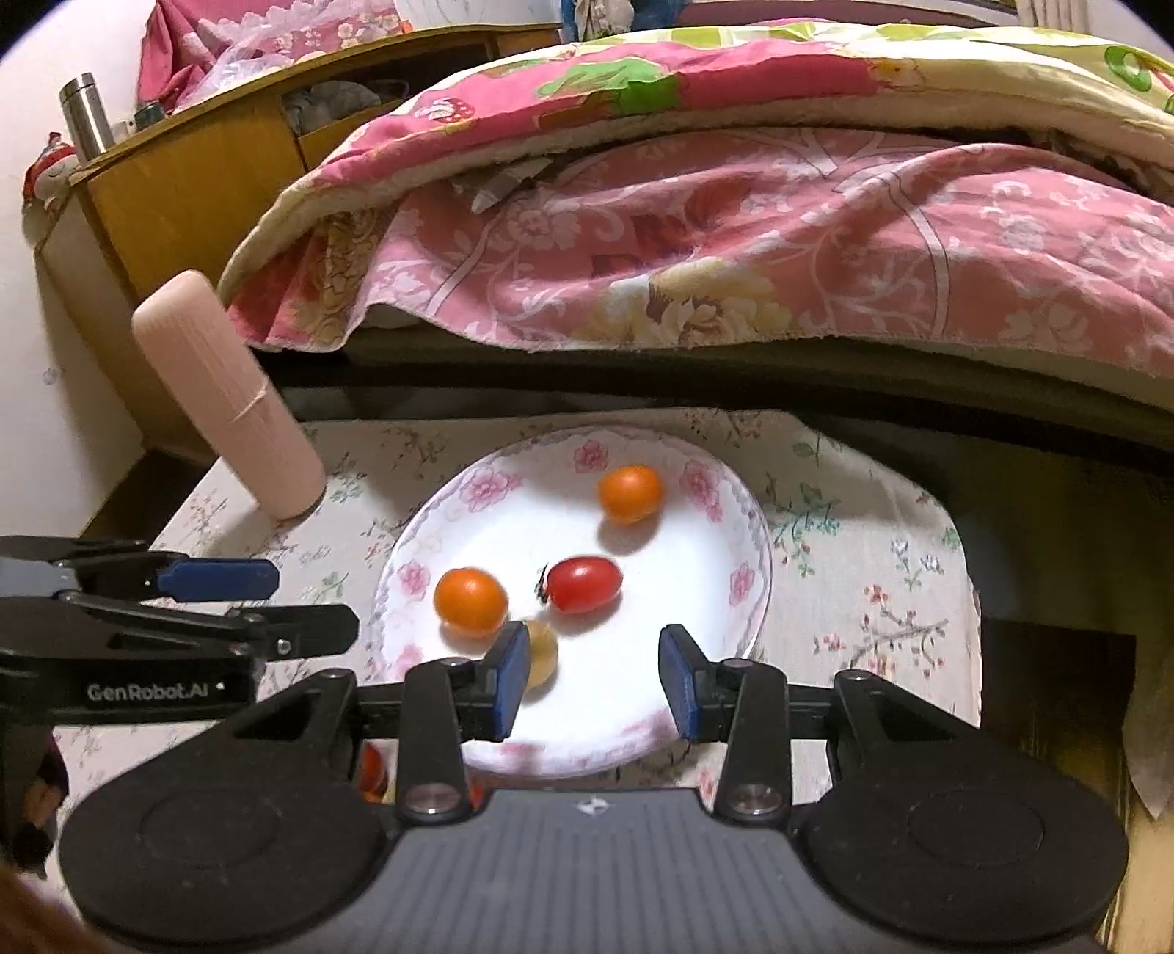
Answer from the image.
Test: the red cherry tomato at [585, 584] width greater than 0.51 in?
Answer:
yep
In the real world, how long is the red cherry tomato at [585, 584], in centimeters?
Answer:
3.6 cm
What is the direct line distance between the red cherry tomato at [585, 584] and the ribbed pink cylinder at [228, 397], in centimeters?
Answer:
24.2 cm
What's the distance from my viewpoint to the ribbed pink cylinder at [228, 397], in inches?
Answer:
10.7 in
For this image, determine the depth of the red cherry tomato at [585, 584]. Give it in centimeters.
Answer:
22.9 cm
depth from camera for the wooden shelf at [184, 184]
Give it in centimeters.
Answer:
48.7 cm
